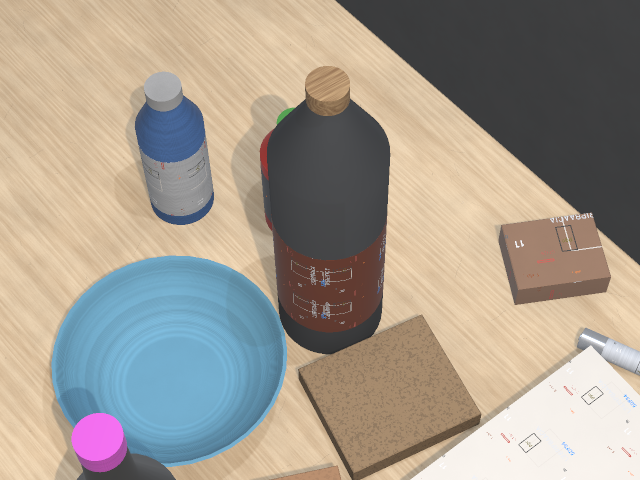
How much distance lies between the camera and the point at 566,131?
162.4cm

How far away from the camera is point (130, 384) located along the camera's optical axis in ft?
3.783

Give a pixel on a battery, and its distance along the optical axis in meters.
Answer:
(611, 350), 1.149 meters

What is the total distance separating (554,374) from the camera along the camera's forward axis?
112.6 cm

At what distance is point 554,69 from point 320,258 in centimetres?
62.6

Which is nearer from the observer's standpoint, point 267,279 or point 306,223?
point 306,223

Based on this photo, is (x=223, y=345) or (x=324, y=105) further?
(x=223, y=345)

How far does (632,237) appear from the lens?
1.646 m

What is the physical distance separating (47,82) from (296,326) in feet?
1.208

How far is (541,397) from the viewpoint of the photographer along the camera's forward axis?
1116mm

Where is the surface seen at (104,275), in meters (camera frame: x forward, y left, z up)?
(1.212, 0.187, -0.031)

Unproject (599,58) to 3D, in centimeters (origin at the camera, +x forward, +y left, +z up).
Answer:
(148.6, -29.7, 19.3)

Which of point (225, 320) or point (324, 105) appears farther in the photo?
point (225, 320)

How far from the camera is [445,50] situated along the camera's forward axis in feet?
5.694

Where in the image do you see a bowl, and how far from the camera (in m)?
[172, 357], 1.165 m

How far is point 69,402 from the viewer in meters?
1.108

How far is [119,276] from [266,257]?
13.5 centimetres

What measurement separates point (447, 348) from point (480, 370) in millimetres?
33

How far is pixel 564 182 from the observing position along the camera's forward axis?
169.6 cm
